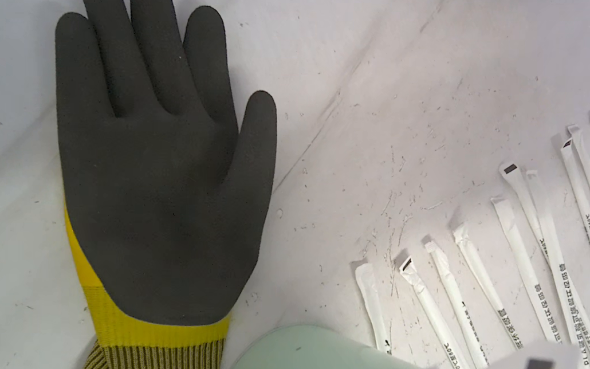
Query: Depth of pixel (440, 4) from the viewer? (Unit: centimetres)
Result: 33.3 cm
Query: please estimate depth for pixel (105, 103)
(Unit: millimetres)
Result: 231 mm
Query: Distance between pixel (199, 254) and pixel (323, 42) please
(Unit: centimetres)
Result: 16.9 cm
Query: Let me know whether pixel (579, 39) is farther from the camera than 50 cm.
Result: no
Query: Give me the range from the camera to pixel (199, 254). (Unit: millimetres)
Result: 230 mm
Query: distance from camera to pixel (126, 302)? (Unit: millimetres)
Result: 214 mm
